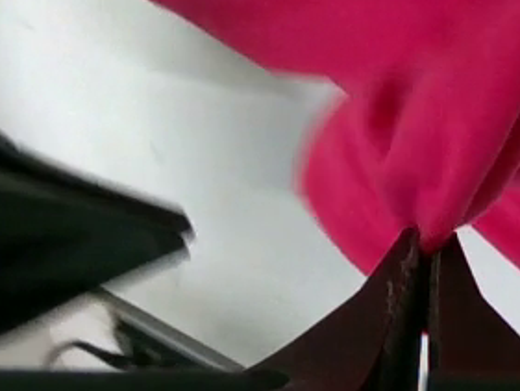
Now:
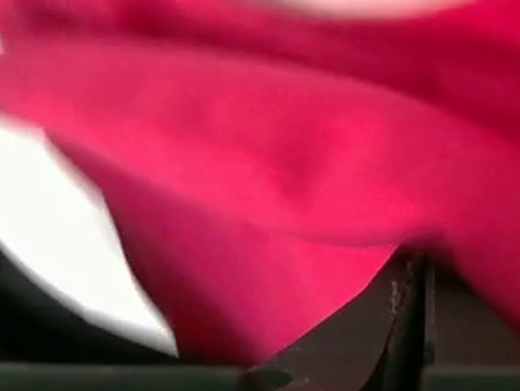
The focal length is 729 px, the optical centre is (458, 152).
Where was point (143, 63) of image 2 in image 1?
out of view
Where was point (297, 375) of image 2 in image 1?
on the gripper
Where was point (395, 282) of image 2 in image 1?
on the gripper
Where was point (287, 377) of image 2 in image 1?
on the gripper
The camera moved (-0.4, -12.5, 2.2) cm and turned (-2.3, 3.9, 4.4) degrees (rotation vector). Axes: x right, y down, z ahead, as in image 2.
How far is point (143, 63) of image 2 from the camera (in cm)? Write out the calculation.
Same point in image 1: out of view, so can't triangulate
Depth ≈ 18.5 cm
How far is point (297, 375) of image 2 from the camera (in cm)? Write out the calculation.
Same point in image 1: it moves with the camera, so can't triangulate
Depth ≈ 7.7 cm
